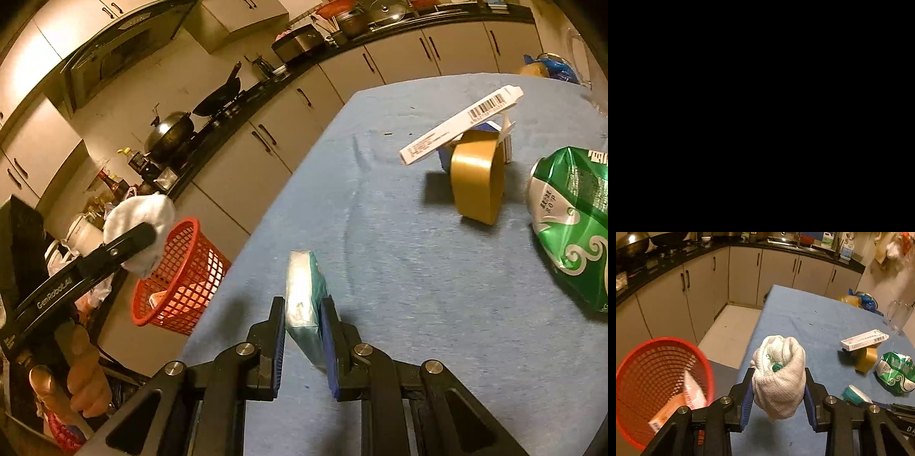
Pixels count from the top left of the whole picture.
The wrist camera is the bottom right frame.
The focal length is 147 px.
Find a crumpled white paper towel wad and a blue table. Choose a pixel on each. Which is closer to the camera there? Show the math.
Crumpled white paper towel wad: pixel (779, 378), depth ≈ 9.2 cm
Blue table: pixel (803, 318), depth ≈ 44.9 cm
Compare the depths: 9.2 < 44.9
Closer to the camera: crumpled white paper towel wad
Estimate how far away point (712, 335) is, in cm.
131.7
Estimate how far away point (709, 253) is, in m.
0.954
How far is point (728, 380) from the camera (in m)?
0.375
